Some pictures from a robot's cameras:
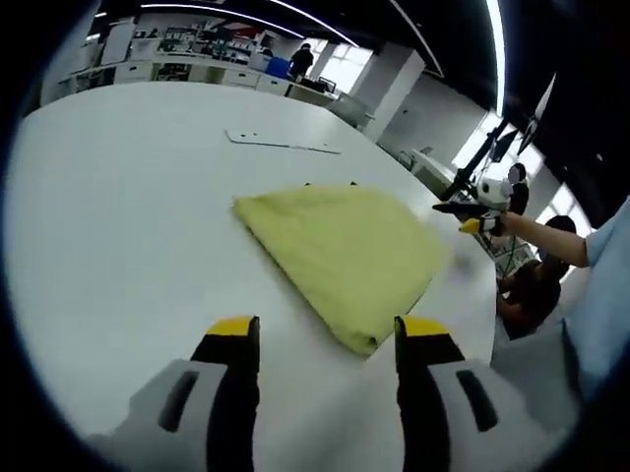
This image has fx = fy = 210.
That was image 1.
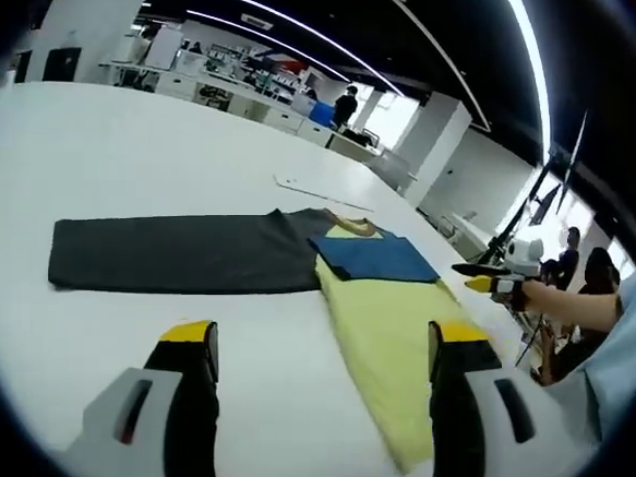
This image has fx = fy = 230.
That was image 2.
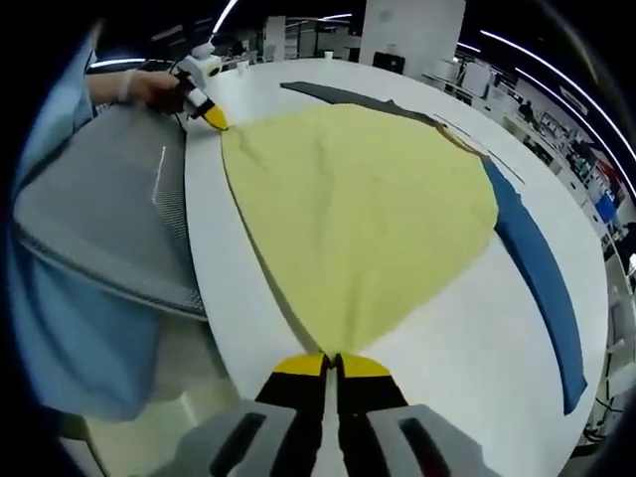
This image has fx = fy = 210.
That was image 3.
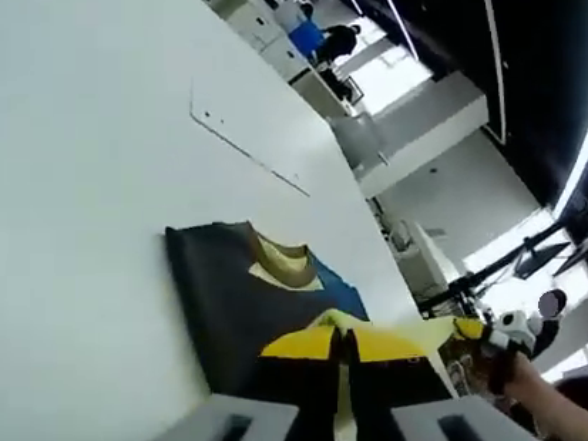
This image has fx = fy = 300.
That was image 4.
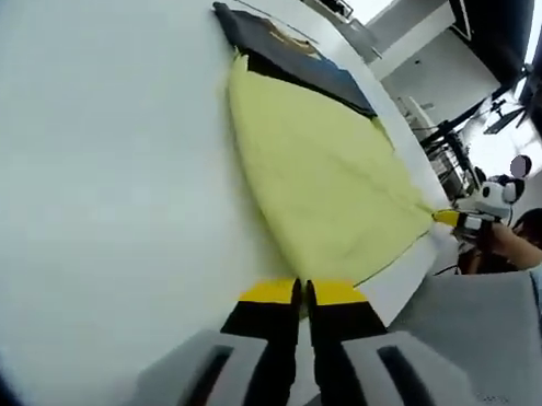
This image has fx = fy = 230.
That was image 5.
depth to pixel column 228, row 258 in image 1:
16.7 cm.
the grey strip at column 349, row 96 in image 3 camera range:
38.9 cm.
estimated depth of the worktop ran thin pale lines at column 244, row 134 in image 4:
48.7 cm.
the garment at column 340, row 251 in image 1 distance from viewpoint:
23.5 cm.
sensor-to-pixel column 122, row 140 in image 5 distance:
11.6 cm.
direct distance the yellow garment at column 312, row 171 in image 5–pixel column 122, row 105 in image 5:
16.4 cm.
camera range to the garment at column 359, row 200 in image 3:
18.6 cm.
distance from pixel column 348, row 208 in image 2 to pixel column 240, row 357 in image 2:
45.4 cm.
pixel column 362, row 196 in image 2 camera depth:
70.5 cm.
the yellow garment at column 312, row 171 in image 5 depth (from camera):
19.9 cm.
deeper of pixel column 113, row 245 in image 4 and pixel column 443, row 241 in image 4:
Pixel column 443, row 241 in image 4.
